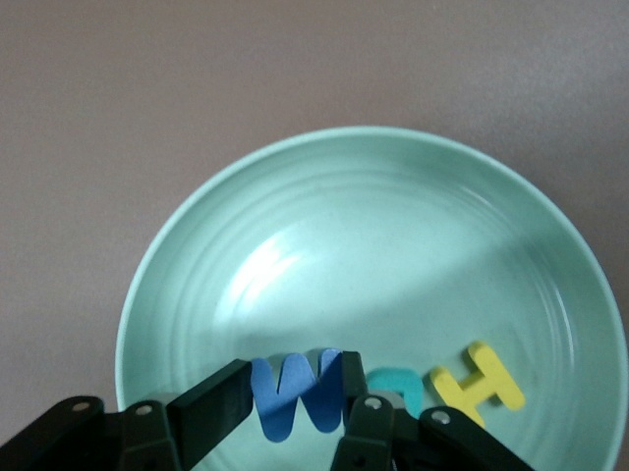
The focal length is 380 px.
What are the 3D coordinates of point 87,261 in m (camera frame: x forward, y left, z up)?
(0.181, 0.110, -0.010)

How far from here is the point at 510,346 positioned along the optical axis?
0.17 m

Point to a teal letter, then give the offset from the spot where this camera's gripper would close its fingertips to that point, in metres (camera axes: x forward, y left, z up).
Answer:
[398,386], offset (-0.002, -0.045, -0.001)

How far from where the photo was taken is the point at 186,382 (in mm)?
173

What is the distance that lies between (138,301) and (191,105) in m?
0.09

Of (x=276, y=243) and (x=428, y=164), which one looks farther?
(x=276, y=243)

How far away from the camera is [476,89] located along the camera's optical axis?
16.6 cm

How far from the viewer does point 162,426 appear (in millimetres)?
105

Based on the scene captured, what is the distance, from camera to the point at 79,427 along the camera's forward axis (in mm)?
100

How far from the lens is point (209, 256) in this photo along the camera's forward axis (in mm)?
168

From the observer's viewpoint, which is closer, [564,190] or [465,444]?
[465,444]

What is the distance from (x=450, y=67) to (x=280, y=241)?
108mm

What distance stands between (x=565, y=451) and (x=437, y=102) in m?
0.15

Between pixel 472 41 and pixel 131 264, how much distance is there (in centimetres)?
18.5

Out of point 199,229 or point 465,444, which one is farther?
point 199,229

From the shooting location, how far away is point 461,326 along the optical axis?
168 mm

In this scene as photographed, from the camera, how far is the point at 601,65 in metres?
0.16

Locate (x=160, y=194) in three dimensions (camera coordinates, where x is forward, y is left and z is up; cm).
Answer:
(17.7, 7.3, 2.1)
